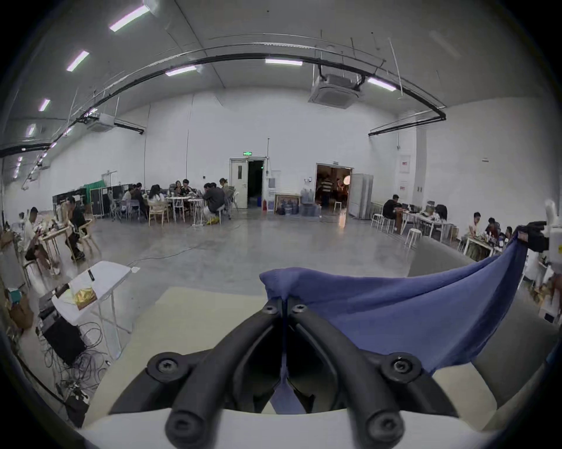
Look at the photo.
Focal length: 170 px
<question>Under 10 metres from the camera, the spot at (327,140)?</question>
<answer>yes</answer>
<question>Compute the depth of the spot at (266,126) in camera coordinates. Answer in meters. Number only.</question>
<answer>5.70</answer>
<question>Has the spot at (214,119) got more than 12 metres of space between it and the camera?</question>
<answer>no</answer>
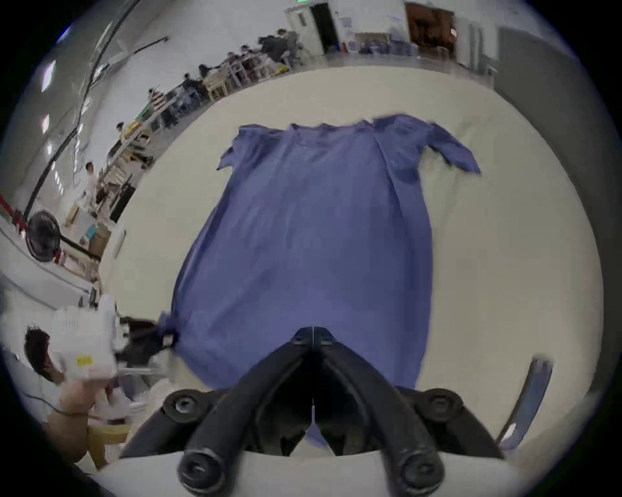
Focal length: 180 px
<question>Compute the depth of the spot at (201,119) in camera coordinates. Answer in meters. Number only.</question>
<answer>0.82</answer>
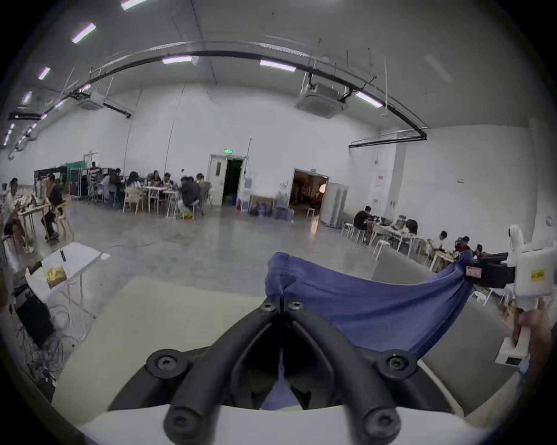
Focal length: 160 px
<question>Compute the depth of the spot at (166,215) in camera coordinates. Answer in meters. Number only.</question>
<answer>3.95</answer>
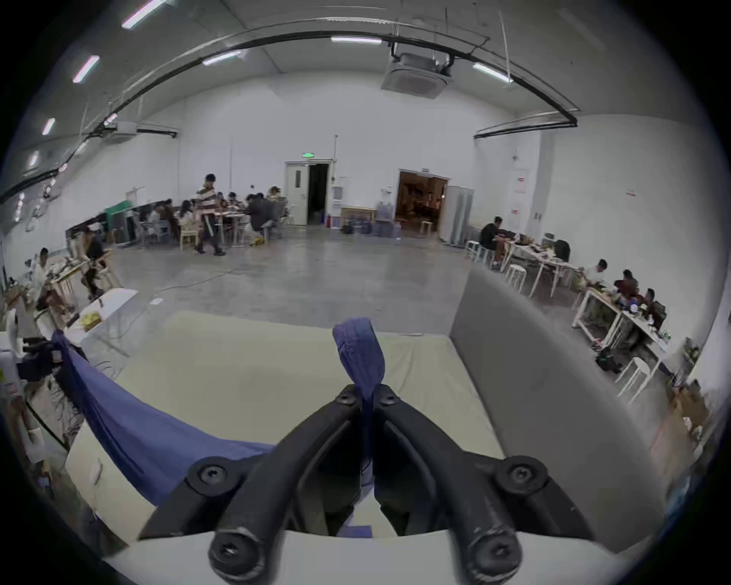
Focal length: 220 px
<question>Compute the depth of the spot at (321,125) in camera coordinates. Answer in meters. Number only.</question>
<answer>4.98</answer>
